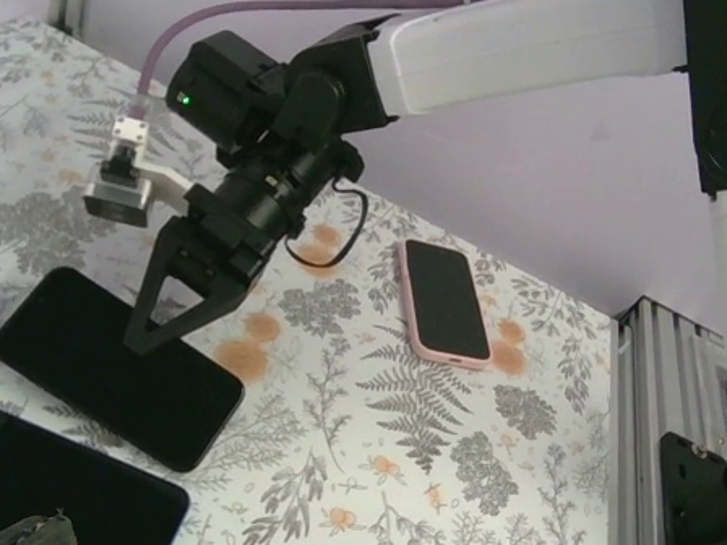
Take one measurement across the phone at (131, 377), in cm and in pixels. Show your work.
Actual size ≈ 15.2 cm
Edge pixels: (22, 304), (216, 434)
Size in pixels = √((216 − 22)² + (434 − 304)²) = 234 px
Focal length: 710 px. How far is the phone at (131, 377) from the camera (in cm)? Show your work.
Depth = focal length × actual size ÷ size in pixels = 710 × 15.2 ÷ 234 = 46.1 cm
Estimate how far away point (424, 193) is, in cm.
81.0
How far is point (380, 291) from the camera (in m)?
0.647
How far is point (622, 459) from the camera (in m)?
0.622
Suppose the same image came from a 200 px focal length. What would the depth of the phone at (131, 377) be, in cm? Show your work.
Depth = focal length × actual size ÷ size in pixels = 200 × 15.2 ÷ 234 = 13.0 cm
